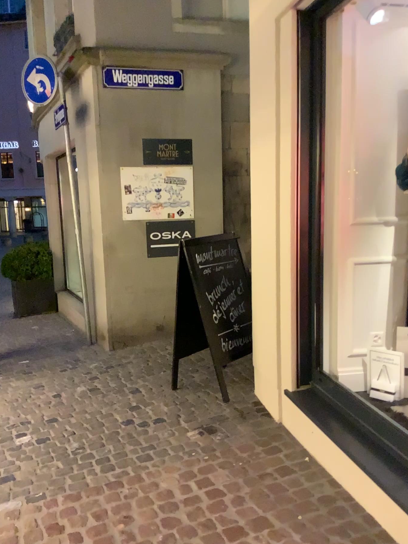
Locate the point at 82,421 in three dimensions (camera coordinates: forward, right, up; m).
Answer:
(3.37, -0.86, -1.06)

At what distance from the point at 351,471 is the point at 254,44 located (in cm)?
243

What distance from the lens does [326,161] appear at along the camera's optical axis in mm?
2781

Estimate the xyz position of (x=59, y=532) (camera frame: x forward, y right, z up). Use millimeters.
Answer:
(2194, -660, -1192)

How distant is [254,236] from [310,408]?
3.66 ft

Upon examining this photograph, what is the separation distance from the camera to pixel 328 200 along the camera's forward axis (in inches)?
110

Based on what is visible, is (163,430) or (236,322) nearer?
(163,430)

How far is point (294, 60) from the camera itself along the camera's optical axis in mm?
2770

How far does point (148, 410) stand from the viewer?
3496 mm

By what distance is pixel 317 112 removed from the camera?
9.00 feet

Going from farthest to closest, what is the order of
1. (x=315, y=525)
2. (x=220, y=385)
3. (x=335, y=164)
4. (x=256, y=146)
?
1. (x=220, y=385)
2. (x=256, y=146)
3. (x=335, y=164)
4. (x=315, y=525)

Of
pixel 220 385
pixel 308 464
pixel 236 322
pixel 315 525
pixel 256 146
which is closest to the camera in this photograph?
pixel 315 525

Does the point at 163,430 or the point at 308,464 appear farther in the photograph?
the point at 163,430

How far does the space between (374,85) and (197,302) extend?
1.85 m

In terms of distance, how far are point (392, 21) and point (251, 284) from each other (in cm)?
175

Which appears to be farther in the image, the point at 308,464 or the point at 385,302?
the point at 385,302

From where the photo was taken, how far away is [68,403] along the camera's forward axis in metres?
3.73

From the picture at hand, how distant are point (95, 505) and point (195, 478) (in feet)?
1.73

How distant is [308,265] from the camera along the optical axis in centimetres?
290

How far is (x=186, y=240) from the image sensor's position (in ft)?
12.3

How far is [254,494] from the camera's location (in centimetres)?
237

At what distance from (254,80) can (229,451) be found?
2.23m

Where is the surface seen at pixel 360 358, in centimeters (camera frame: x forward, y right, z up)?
(288, 94, -52)
